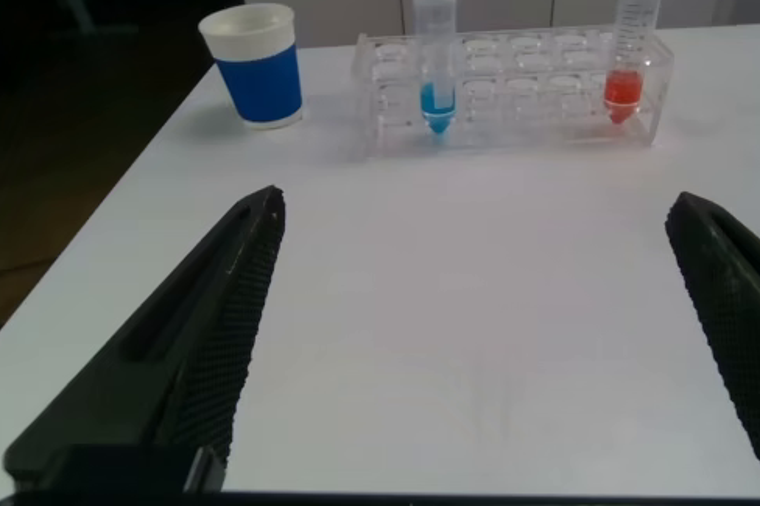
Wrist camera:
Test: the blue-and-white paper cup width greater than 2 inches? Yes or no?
Yes.
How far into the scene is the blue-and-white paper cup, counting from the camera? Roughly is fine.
16 inches.
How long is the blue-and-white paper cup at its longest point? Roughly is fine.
4 inches.
